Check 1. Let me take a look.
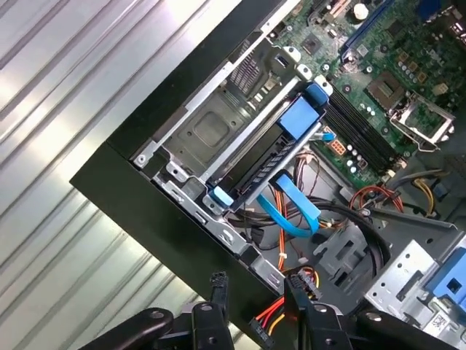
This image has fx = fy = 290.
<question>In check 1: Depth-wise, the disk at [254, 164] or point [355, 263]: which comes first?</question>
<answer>Going with the disk at [254, 164].</answer>
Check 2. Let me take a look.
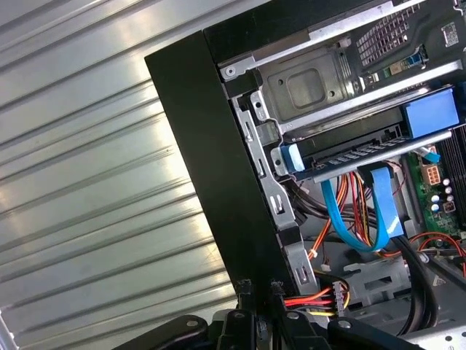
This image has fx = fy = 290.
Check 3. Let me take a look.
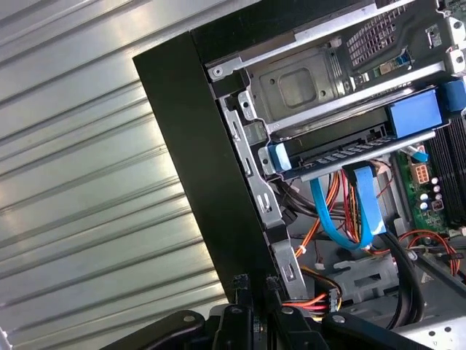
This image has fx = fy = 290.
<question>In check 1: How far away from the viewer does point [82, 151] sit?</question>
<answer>It's 35.7 cm away.</answer>
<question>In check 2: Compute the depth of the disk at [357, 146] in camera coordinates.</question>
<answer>The depth is 17.8 cm.</answer>
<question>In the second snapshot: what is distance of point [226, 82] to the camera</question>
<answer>About 16.2 cm from the camera.</answer>
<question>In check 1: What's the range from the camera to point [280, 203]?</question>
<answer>About 31.4 cm.</answer>
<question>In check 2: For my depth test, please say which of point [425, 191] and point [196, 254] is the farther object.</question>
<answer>Point [196, 254], it's more distant.</answer>
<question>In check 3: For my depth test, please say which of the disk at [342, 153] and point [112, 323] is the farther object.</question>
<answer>Point [112, 323].</answer>
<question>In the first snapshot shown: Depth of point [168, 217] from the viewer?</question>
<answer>19.6 cm or so.</answer>
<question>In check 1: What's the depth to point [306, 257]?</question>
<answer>39.2 cm.</answer>
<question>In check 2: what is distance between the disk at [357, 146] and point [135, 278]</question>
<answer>Estimated: 32.6 cm.</answer>
